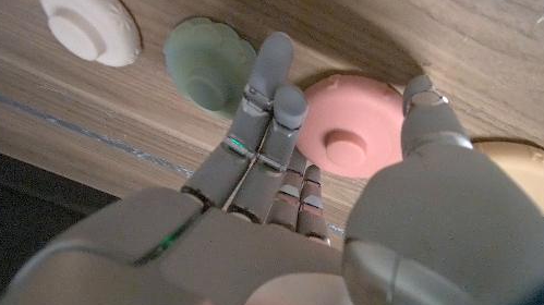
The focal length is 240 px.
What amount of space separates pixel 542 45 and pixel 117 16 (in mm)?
214

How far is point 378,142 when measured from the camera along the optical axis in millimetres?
141

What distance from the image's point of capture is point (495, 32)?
9.8cm

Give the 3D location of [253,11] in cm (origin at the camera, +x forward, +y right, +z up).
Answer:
(13.2, -0.8, 6.7)

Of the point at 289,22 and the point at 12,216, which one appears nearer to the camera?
the point at 289,22

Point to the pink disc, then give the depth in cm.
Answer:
(345, 136), 14.4 cm

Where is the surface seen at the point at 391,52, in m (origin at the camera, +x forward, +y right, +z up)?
(0.121, 0.062, 0.047)

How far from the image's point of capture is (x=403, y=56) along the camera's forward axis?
12.0 cm

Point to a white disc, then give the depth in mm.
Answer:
(88, 16), 152 mm

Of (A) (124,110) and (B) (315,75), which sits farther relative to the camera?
(A) (124,110)

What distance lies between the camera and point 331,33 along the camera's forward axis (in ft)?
0.410

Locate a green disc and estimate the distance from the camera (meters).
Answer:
(207,62), 0.142 meters

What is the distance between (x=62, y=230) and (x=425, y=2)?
619 mm

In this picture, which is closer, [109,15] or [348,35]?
[348,35]

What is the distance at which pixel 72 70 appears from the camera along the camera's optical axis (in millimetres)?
230

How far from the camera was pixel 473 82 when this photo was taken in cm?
11.6

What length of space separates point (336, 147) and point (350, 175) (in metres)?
0.025

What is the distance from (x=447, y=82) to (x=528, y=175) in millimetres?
75

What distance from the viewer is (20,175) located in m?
0.515

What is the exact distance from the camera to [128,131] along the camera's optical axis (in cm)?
28.5
